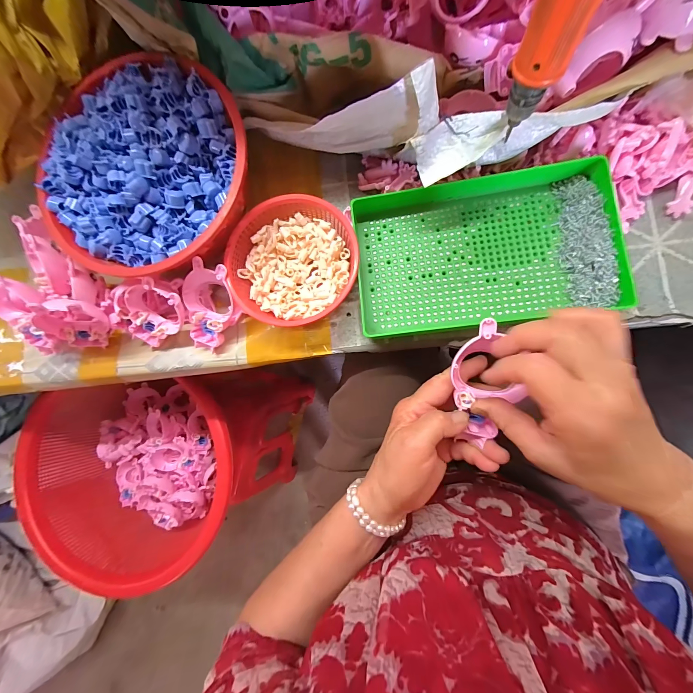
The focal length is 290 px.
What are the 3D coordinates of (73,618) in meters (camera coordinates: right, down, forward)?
(-0.825, 0.821, 0.884)

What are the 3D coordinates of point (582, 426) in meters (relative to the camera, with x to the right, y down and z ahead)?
(0.133, 0.045, 0.165)

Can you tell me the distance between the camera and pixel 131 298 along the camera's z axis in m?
0.32

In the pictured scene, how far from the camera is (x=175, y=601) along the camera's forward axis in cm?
101.4

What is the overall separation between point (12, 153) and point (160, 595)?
129.1 centimetres

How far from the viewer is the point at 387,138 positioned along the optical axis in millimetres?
279

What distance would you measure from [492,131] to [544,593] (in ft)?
1.24

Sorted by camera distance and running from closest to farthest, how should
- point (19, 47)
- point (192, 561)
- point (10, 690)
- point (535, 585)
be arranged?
point (535, 585)
point (19, 47)
point (192, 561)
point (10, 690)

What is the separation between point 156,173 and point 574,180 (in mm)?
420

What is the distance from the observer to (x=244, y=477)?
2.264 feet

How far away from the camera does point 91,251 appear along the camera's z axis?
299mm

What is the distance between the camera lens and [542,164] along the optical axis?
11.93 inches

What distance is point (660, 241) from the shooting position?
0.960ft

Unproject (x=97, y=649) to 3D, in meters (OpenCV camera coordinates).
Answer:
(-0.866, 1.051, 1.018)

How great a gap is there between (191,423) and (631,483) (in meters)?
0.66

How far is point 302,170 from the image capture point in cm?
36.1

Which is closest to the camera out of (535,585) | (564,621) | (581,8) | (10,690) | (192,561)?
(581,8)

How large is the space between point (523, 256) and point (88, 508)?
1279 mm

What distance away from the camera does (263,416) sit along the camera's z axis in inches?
28.50

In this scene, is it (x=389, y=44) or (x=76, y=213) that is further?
(x=76, y=213)

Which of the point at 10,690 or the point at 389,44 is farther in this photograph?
the point at 10,690

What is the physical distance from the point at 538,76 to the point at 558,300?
0.19 meters

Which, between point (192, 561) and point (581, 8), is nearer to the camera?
point (581, 8)
